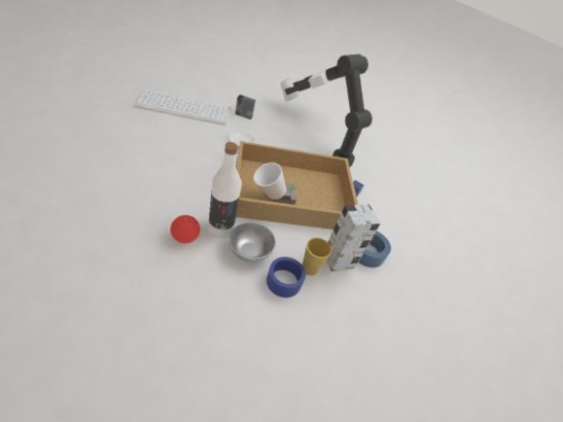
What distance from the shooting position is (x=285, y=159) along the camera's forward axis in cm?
130.2

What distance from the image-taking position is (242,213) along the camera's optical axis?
108.6 centimetres

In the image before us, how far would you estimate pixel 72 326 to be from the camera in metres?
0.78

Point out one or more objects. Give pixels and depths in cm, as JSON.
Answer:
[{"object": "cup", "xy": [319, 250], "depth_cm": 99.4}, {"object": "keyboard", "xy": [182, 107], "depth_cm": 143.6}, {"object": "box", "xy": [351, 236], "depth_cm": 91.4}]

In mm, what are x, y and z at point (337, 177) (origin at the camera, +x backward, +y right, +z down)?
(-1342, 215, -128)

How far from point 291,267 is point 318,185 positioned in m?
0.41

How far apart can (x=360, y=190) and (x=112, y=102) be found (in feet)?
3.30

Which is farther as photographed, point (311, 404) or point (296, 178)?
point (296, 178)

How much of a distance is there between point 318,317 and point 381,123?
114.5 cm

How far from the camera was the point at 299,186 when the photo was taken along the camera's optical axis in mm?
1260

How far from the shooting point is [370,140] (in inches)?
62.68

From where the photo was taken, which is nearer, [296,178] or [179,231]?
[179,231]

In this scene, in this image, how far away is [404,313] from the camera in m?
0.97

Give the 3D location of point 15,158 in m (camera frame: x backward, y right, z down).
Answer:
(-1.082, -0.799, -0.156)

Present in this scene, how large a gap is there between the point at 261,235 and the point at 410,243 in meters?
0.51

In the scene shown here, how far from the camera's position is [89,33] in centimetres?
175.2

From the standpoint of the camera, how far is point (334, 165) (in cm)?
132.3

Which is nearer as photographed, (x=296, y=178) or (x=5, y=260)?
(x=5, y=260)
